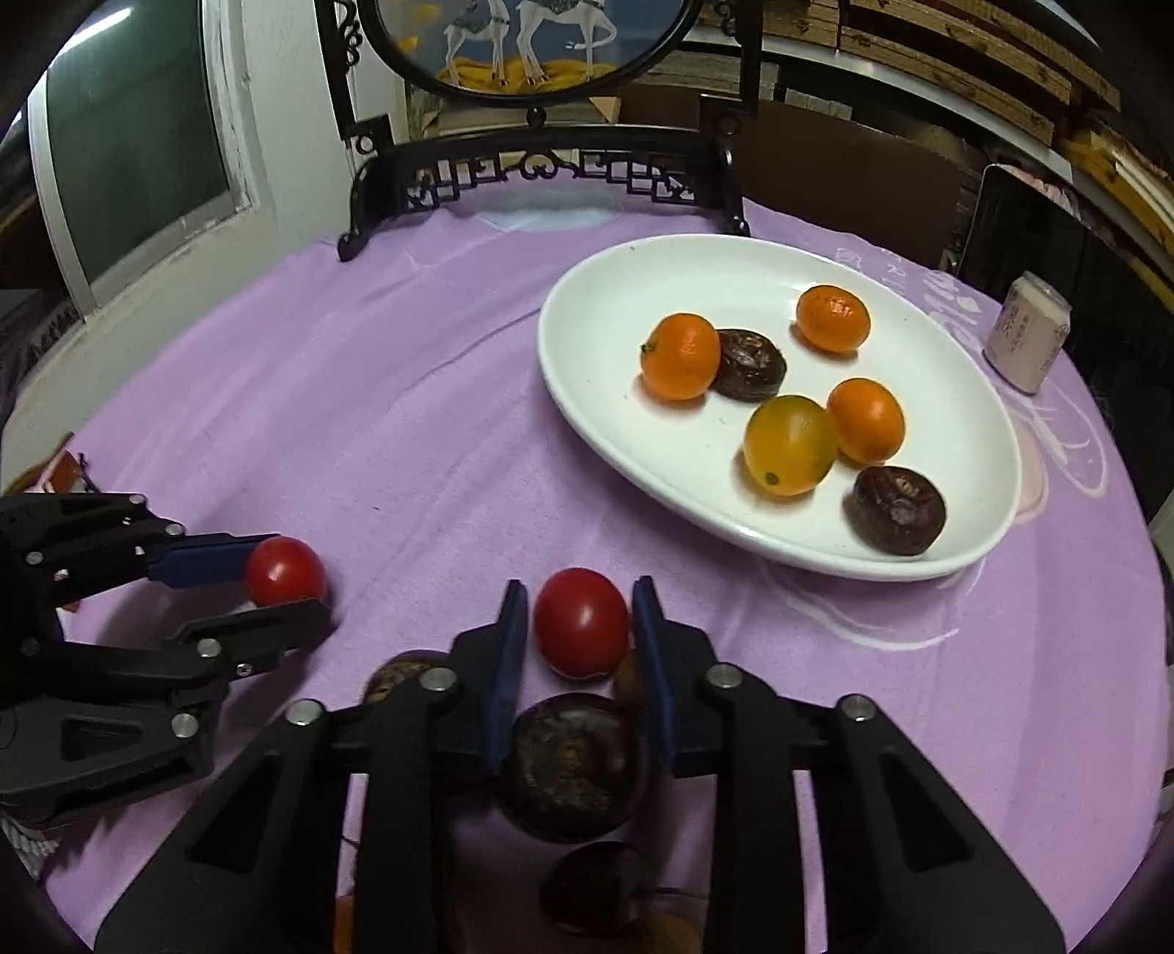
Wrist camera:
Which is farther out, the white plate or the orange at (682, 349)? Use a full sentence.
In this photo, of the white plate and the orange at (682, 349), the more distant one is the white plate.
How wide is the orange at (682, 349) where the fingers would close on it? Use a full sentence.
In reality, the orange at (682, 349) is 3.4 cm wide.
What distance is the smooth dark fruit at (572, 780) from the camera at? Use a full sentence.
The smooth dark fruit at (572, 780) is at a depth of 9.4 cm.
